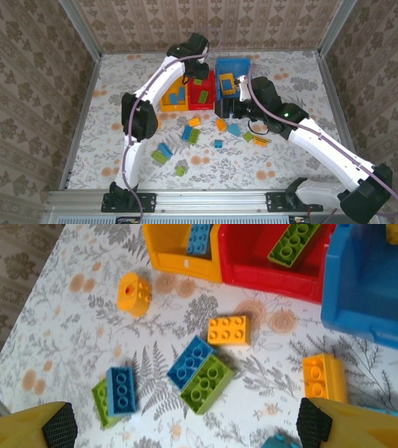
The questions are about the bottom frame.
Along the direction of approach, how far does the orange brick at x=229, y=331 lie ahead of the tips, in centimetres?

22.5cm

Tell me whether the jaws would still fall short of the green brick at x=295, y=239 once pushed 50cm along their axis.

no

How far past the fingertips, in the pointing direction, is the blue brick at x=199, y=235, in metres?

0.338m

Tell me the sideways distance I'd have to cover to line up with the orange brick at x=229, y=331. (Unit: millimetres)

right 55mm

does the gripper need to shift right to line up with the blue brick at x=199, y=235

yes

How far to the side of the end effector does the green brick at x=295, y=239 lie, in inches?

right 5.2in

